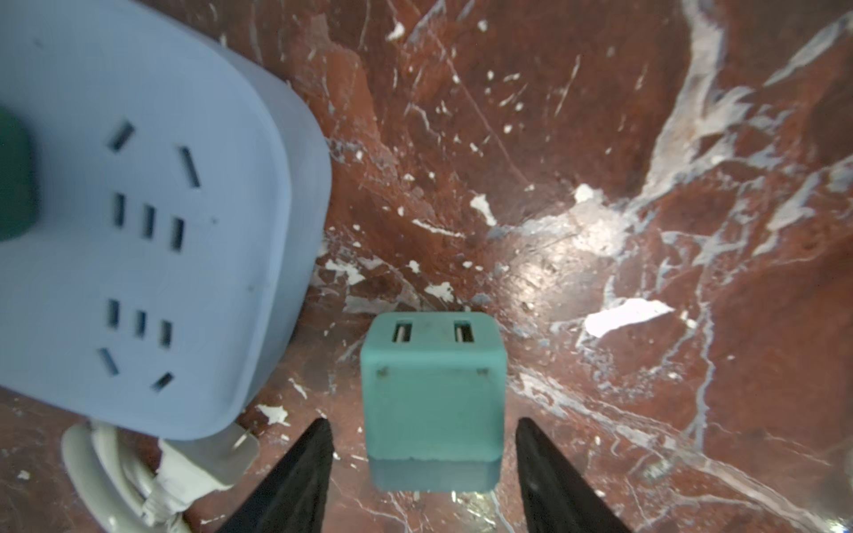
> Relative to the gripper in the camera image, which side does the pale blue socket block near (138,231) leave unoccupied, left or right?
right
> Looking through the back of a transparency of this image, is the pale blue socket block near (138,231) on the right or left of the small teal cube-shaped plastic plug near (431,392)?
right
